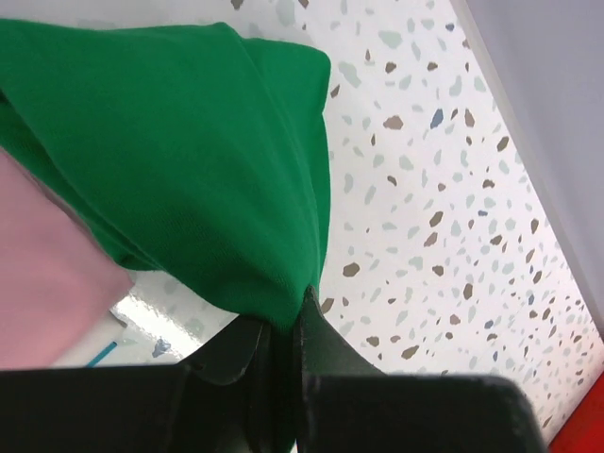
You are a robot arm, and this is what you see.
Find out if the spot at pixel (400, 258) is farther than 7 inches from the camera Yes
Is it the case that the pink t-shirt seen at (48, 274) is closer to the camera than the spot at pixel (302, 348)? No
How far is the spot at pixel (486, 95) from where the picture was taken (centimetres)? Estimated at 38.3 centimetres.
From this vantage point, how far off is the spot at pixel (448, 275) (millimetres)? Maybe 419 millimetres.
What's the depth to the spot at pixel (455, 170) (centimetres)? 38.8 centimetres.
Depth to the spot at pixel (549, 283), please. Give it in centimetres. Estimated at 50.9 centimetres.
